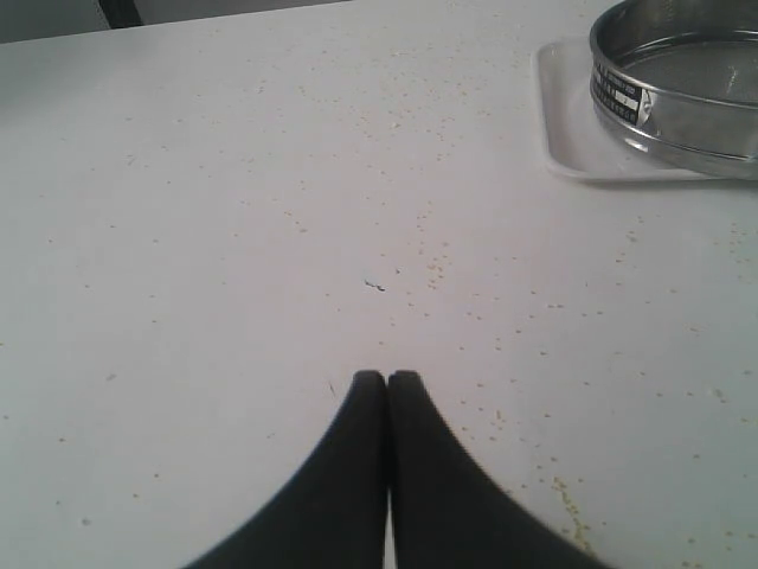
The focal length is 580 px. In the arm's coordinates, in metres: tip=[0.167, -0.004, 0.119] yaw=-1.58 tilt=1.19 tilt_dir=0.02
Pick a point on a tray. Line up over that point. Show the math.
Tray: pixel (567, 142)
Spot straight below the gripper: below the image
Offset right in the image ~ 0.123 m
Offset up in the image ~ 0.291 m
Image right, in the arm's axes = (cos(yaw), sin(yaw)) = (cos(-1.58), sin(-1.58)) = (-0.009, -1.000)
Image up, in the arm's axes = (-sin(yaw), cos(yaw)) = (1.000, -0.009)
Move = offset right * image right + offset up * image up = 0.123 * (-0.009, -1.000) + 0.291 * (1.000, -0.009) = (0.290, -0.126) m
Goal = tip + move = (0.167, -0.004) + (0.290, -0.126) = (0.457, -0.130) m
Length of the move = sqrt(0.290**2 + (-0.126)**2) = 0.316 m
Lined up to begin with (within 0.02 m)? 0.316 >= 0.02, so no
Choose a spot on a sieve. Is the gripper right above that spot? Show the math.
Sieve: pixel (663, 117)
Spot straight below the gripper: below the image
Offset right in the image ~ 0.162 m
Offset up in the image ~ 0.245 m
Image right, in the arm's axes = (cos(yaw), sin(yaw)) = (cos(-1.58), sin(-1.58)) = (-0.009, -1.000)
Image up, in the arm's axes = (-sin(yaw), cos(yaw)) = (1.000, -0.009)
Move = offset right * image right + offset up * image up = 0.162 * (-0.009, -1.000) + 0.245 * (1.000, -0.009) = (0.244, -0.164) m
Goal = tip + move = (0.167, -0.004) + (0.244, -0.164) = (0.411, -0.168) m
Length of the move = sqrt(0.244**2 + (-0.164)**2) = 0.294 m
Lined up (within 0.02 m)? 0.294 >= 0.02, so no
